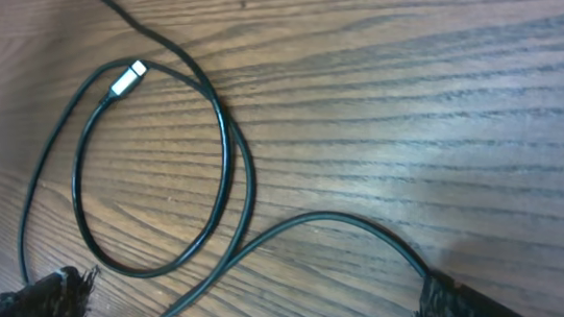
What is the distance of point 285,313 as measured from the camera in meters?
0.162

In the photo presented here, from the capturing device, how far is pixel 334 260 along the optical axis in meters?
0.156

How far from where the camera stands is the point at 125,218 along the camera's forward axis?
0.215 meters

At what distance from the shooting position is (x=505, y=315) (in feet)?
0.231

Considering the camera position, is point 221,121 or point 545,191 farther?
point 221,121

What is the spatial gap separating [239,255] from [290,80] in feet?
0.309

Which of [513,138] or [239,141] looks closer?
[513,138]

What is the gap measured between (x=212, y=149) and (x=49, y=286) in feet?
0.401

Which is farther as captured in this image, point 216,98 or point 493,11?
point 216,98

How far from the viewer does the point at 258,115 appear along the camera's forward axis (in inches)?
7.12

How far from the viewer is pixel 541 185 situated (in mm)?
128

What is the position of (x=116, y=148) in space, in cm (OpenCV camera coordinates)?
(-11.4, -0.7, 22.5)

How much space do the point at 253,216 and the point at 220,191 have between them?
0.023 metres

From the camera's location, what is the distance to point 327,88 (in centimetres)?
16.6

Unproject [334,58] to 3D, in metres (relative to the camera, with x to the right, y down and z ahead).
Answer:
(0.025, -0.048, 0.166)

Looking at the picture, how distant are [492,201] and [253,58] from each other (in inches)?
5.11

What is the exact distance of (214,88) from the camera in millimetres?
195

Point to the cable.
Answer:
[229, 176]
